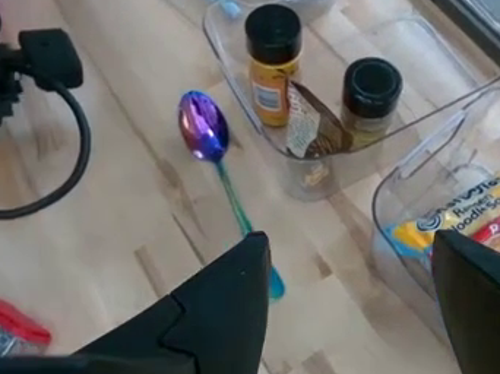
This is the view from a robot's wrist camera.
**Question:** how far is the purple spoon at [206, 129] off the gripper centerline, left or right, in centimeters?
**Answer:** Left 11.0 centimeters

**Question:** From the fingertips, how far forward (along the gripper axis) is the purple spoon at [206, 129], in centimeters?
**Answer:** 32.1 centimeters

